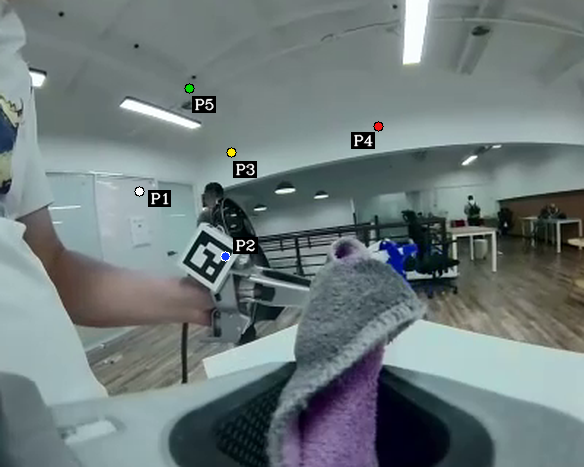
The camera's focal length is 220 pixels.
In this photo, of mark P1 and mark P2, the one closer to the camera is mark P2.
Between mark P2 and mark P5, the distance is 4.09m.
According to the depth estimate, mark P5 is 3.21m from the camera.
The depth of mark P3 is 4.16m.
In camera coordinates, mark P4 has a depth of 3.10m.
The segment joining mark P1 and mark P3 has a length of 1.75m.
